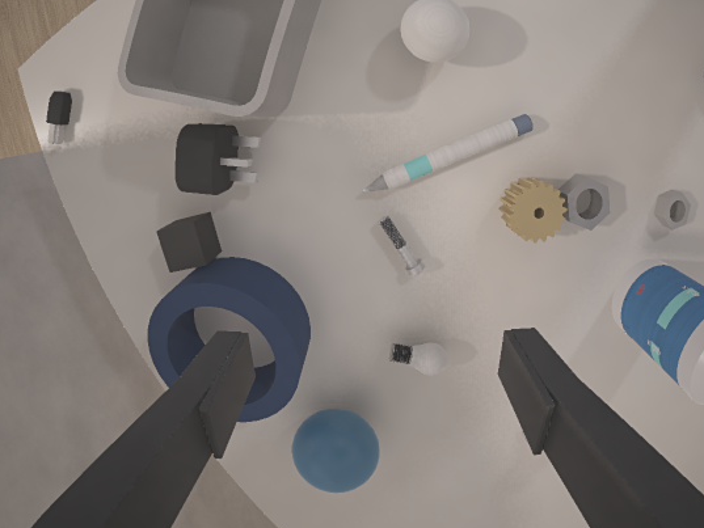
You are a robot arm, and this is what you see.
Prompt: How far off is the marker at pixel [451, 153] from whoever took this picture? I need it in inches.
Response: 9.3 inches

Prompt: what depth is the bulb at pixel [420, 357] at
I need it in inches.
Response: 10.9 inches

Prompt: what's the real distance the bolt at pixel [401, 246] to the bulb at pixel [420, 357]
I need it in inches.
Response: 3.1 inches

